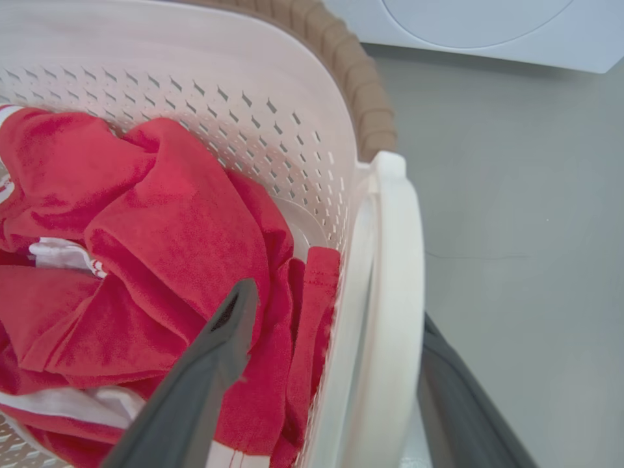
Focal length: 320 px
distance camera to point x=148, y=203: 16 cm.
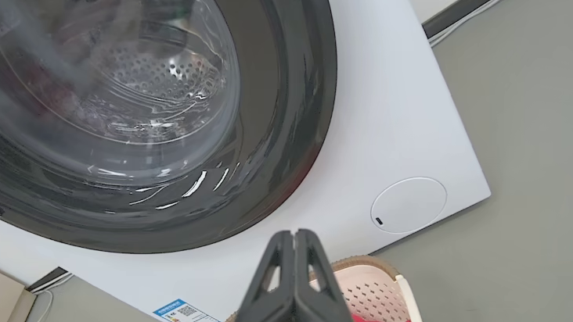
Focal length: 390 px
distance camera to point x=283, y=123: 47 cm.
